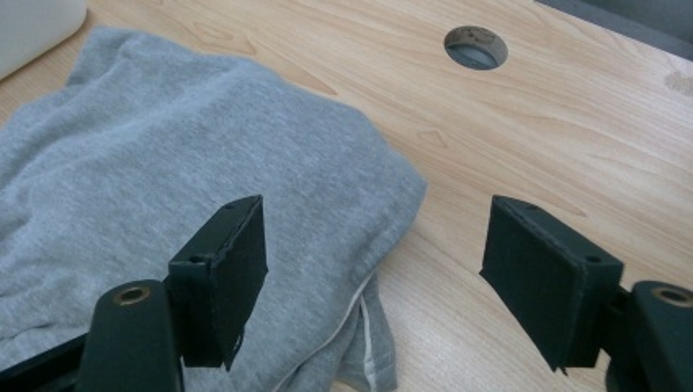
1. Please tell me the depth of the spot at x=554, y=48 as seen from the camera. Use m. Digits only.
0.28
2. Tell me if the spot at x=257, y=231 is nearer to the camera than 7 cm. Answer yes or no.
No
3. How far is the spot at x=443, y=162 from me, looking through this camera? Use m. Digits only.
0.23
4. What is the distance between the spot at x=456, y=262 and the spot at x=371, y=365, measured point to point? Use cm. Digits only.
7
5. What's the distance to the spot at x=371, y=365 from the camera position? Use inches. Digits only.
6
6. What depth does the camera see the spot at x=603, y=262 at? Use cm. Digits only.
6
